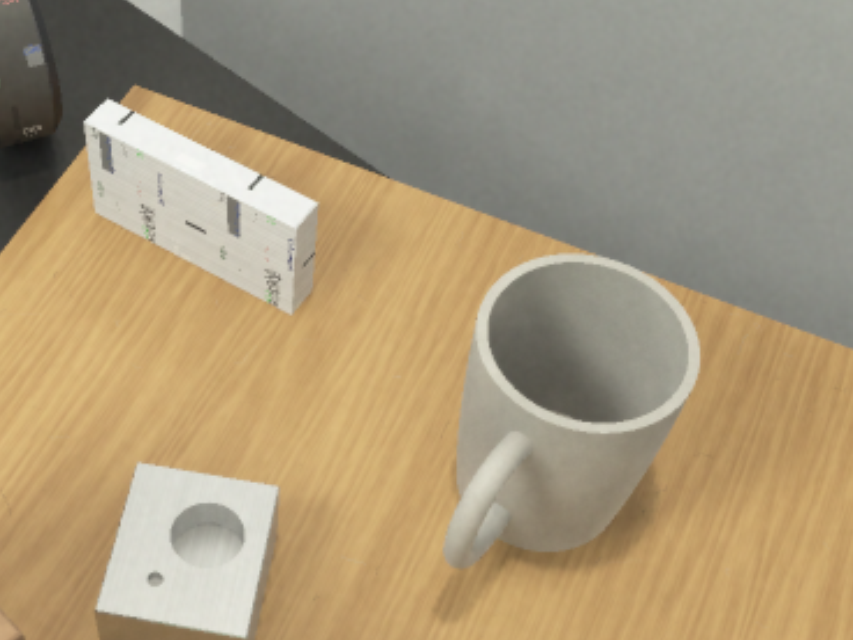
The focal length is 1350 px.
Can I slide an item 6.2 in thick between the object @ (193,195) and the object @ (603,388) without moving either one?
No.

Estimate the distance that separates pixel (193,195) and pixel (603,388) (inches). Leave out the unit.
7.1

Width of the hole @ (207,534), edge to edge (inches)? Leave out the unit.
1.0

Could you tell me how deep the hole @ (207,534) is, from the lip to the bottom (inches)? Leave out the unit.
0.6

